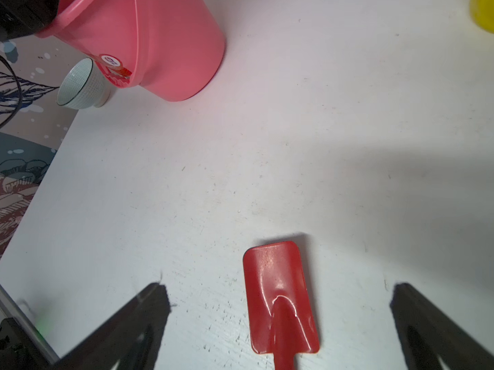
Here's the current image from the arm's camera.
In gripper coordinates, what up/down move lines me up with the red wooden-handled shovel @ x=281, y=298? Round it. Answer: It's 12 centimeters down in the gripper's frame.
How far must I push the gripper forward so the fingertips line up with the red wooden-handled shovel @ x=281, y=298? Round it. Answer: 8 centimeters in the pointing direction.
